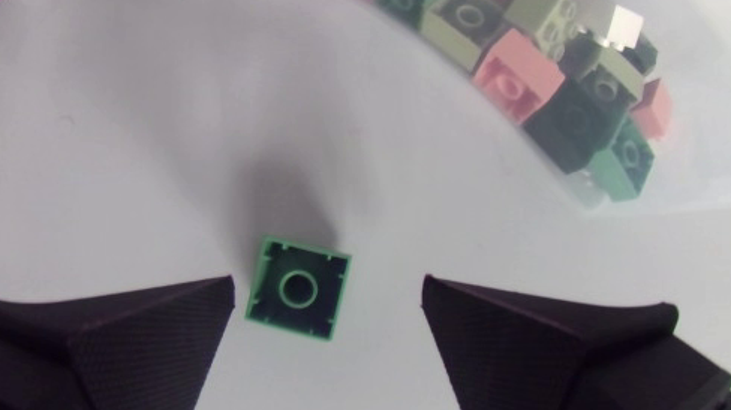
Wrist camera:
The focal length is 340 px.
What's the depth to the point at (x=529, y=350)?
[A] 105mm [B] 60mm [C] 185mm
B
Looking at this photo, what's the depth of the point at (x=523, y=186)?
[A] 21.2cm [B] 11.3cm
A
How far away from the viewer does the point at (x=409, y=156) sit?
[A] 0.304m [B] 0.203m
B
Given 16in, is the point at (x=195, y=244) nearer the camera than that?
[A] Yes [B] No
A
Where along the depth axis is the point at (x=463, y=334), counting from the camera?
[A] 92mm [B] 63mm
A
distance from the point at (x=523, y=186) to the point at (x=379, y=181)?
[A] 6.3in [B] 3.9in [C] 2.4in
B
